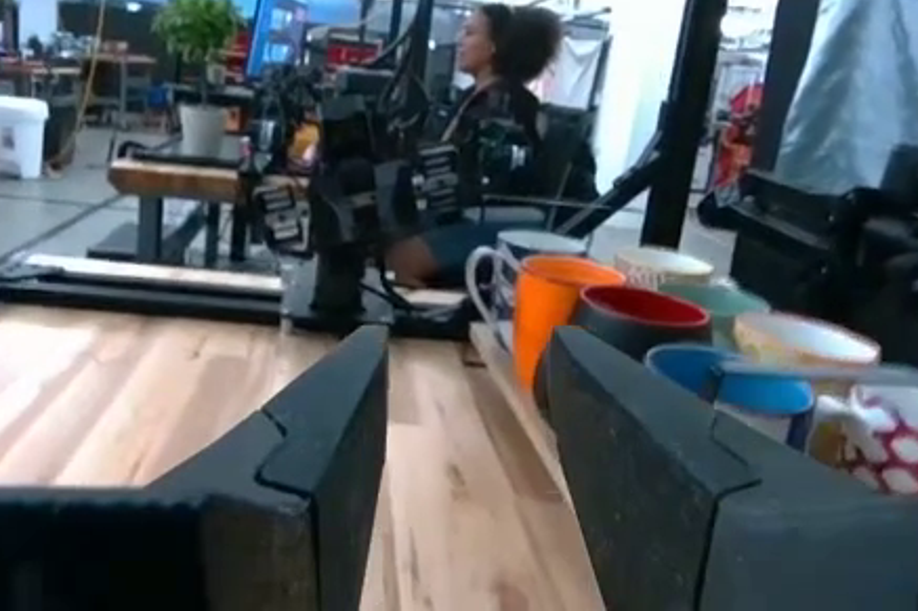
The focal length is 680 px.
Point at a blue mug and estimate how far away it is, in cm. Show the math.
Location: (769, 402)
Endpoints: (652, 349), (811, 420)
Span in pixels = √((811 - 652)² + (420 - 349)²) = 174 px
Physical span ≈ 8.9 cm
Distance from the camera = focal length × physical span / span in pixels = 680 × 8.9 / 174 = 34.8 cm
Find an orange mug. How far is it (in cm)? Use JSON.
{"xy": [534, 320], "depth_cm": 53.5}
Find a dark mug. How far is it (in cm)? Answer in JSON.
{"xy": [637, 330], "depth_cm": 42.5}
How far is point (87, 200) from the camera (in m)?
4.378
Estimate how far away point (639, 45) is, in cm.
455.9
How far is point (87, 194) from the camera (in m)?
4.576
